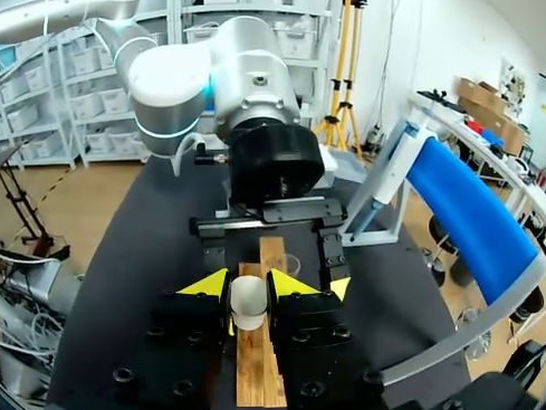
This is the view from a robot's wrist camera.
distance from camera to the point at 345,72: 1967 mm
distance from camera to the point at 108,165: 1932 mm
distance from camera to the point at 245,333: 300 mm
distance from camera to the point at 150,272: 373 mm
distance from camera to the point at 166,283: 362 mm
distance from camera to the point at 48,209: 1375 mm
